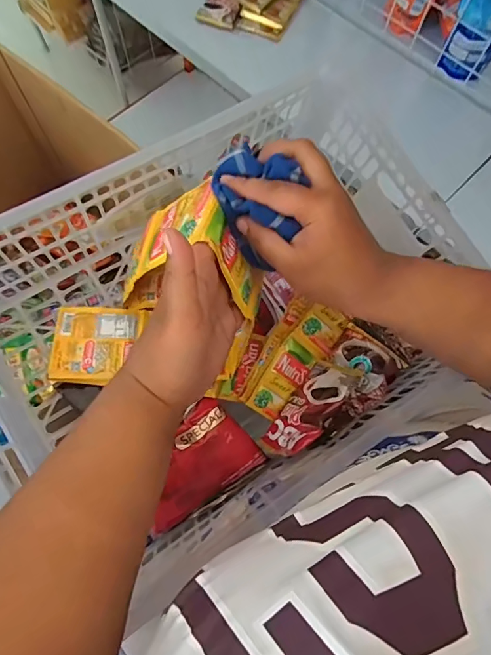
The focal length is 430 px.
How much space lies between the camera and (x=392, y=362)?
0.419m

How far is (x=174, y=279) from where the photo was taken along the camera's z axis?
0.819ft

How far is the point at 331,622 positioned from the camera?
0.157 metres

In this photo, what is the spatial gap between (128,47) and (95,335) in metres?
1.101

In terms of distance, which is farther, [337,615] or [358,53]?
[358,53]

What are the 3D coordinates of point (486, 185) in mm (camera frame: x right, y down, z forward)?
(507, -300, 915)

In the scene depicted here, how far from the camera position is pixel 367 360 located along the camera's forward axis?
418 mm

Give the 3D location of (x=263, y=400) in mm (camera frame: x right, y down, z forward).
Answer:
(18, 73, 426)

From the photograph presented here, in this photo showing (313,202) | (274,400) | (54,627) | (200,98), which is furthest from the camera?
(200,98)

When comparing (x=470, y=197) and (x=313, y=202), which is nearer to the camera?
(x=313, y=202)

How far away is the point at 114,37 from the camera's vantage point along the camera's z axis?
113.8 cm

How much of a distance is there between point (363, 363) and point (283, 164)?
207mm

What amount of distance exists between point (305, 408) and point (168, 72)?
1225mm

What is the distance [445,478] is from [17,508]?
222mm

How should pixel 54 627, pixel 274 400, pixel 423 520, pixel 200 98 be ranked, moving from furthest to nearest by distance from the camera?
1. pixel 200 98
2. pixel 274 400
3. pixel 54 627
4. pixel 423 520

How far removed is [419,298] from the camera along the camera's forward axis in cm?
31.4

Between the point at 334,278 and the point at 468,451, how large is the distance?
0.142 m

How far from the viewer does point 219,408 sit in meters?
0.428

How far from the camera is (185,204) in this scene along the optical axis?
34.4 centimetres

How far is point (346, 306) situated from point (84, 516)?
221 mm

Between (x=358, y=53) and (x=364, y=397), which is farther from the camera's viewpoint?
(x=358, y=53)

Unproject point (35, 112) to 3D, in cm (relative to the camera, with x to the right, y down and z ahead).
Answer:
(-33.0, -33.6, 66.7)

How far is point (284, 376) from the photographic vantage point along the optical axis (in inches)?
16.86
